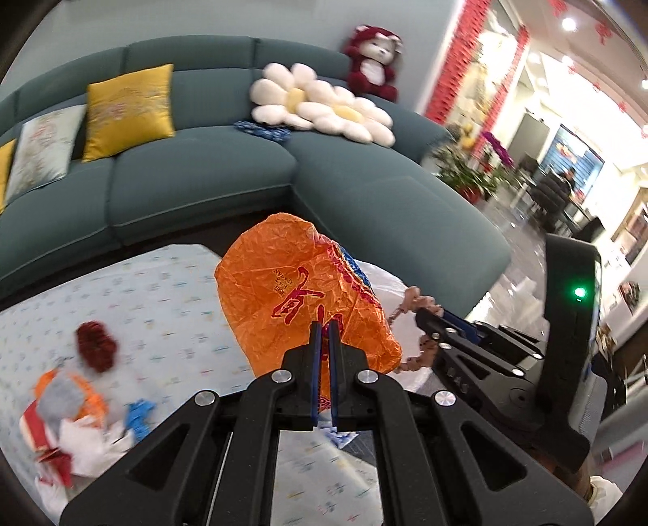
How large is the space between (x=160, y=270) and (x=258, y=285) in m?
0.323

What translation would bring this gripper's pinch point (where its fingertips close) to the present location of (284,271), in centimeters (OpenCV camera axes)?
(-2.5, -3.0, 2.4)

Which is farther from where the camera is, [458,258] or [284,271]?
[458,258]

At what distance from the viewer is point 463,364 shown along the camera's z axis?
0.122 m

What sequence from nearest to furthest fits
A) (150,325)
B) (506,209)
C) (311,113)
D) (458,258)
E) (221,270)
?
1. (221,270)
2. (150,325)
3. (458,258)
4. (311,113)
5. (506,209)

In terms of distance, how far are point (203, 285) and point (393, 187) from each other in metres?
0.709

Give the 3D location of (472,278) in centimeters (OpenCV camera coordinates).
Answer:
(43.5, 4.5, 64.4)

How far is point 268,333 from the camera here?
143 mm

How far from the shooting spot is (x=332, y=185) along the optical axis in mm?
803

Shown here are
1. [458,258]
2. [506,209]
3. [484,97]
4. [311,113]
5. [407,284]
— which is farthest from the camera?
[506,209]

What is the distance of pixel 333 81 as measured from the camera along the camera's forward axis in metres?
1.299

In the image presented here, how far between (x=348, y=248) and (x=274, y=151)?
490 millimetres

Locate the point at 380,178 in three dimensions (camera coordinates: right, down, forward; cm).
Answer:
(20.6, -30.9, 86.0)

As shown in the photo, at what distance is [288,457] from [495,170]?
3004 mm

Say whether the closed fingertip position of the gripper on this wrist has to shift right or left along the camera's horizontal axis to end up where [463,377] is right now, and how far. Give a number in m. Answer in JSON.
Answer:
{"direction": "right", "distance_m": 0.073}

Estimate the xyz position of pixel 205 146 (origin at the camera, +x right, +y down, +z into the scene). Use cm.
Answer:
(-43.9, -43.3, 77.8)

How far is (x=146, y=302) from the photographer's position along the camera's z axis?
12.57 inches

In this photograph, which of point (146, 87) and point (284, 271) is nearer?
point (284, 271)

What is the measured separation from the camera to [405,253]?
63.3 centimetres

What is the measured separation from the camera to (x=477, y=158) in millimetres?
2150

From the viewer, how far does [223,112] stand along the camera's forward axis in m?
0.997

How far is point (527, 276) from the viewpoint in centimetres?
230.3

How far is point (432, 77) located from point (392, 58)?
34.2 cm

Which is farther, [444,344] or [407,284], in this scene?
[407,284]

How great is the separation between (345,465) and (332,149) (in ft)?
3.348

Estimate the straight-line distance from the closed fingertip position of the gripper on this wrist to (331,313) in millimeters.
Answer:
11

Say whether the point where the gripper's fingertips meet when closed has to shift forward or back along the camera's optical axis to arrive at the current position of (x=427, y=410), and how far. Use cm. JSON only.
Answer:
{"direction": "back", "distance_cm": 6.3}
